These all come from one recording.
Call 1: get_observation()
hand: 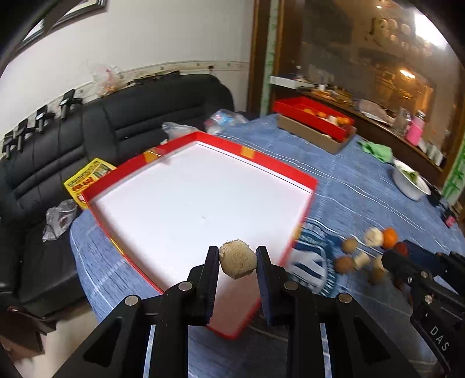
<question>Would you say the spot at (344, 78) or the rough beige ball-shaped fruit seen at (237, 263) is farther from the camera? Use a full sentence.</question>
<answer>Between the spot at (344, 78) and the rough beige ball-shaped fruit seen at (237, 263), the more distant from the lens is the spot at (344, 78).</answer>
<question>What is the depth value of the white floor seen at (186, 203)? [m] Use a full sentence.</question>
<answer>From the viewpoint of this photo, the white floor seen at (186, 203) is 0.234 meters away.</answer>
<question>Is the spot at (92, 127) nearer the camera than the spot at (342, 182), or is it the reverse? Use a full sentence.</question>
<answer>Comparing the spot at (92, 127) and the spot at (342, 182), the smaller distance from the camera belongs to the spot at (342, 182).</answer>
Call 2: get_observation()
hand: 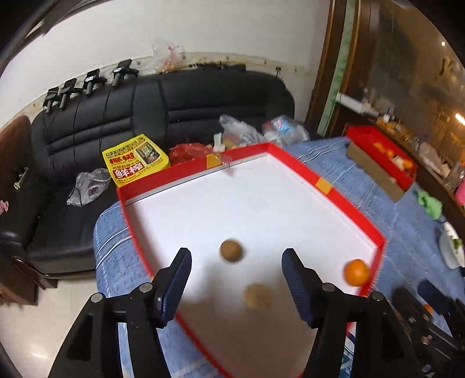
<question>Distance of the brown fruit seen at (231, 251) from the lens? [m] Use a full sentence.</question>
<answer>The brown fruit seen at (231, 251) sits 0.156 meters from the camera.</answer>
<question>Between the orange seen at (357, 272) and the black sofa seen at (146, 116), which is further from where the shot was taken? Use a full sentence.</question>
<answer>Of the black sofa seen at (146, 116) and the orange seen at (357, 272), the more distant from the viewpoint is the black sofa.</answer>
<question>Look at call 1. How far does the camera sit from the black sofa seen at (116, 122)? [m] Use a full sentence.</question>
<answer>The distance between the lens and the black sofa seen at (116, 122) is 0.769 meters.</answer>
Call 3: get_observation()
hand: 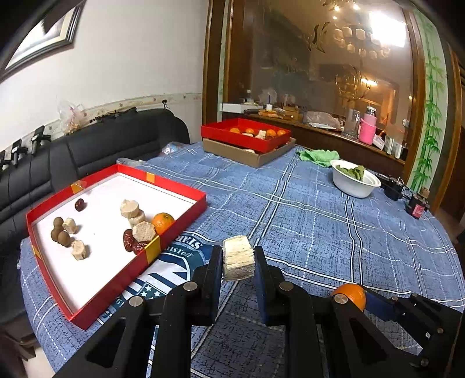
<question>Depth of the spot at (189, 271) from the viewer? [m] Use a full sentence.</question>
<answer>In camera coordinates, the spot at (189, 271) has a depth of 0.189 meters.</answer>
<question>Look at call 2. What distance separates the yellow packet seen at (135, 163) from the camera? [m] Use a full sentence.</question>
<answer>The distance between the lens and the yellow packet seen at (135, 163) is 0.624 meters.</answer>
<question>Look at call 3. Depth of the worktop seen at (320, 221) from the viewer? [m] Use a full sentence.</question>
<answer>The depth of the worktop seen at (320, 221) is 0.280 meters.</answer>
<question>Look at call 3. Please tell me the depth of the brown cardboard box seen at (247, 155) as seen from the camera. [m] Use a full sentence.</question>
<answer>Along the camera's viewing axis, the brown cardboard box seen at (247, 155) is 0.456 meters out.</answer>
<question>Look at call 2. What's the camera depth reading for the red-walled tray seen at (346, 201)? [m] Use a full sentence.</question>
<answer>The estimated depth of the red-walled tray seen at (346, 201) from the camera is 0.236 meters.</answer>
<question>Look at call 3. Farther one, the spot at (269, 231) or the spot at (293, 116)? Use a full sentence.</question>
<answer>Of the spot at (269, 231) and the spot at (293, 116), the more remote from the camera is the spot at (293, 116).</answer>
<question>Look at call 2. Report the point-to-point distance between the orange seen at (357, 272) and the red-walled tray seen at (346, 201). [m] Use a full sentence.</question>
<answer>Measured in 3D, the distance from the orange seen at (357, 272) to the red-walled tray seen at (346, 201) is 0.120 meters.</answer>
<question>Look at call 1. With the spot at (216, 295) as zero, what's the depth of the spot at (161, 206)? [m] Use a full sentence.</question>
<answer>Seen from the camera, the spot at (161, 206) lies further off than the spot at (216, 295) by about 0.069 meters.</answer>
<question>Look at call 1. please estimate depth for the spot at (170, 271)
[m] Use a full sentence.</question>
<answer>The estimated depth of the spot at (170, 271) from the camera is 0.166 meters.</answer>
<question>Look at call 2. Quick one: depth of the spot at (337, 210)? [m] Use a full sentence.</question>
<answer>The camera is separated from the spot at (337, 210) by 0.249 meters.</answer>
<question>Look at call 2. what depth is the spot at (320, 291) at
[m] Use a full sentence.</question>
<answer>The depth at the spot at (320, 291) is 0.070 meters.</answer>
